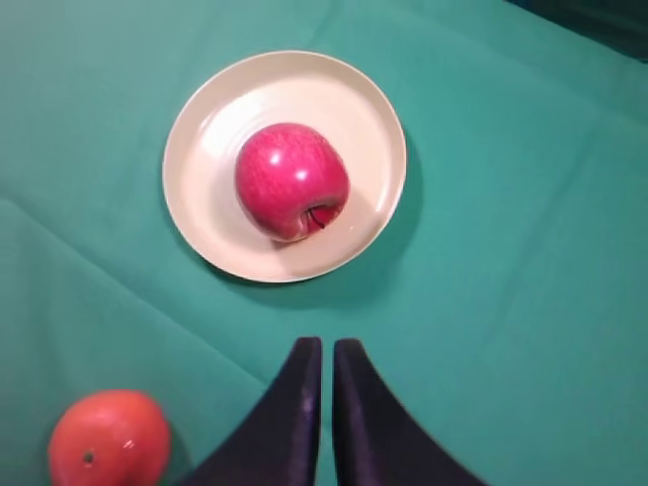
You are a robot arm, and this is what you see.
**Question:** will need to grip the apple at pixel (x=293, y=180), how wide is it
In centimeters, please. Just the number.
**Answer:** 6.8

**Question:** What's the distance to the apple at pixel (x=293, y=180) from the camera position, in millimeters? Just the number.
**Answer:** 302

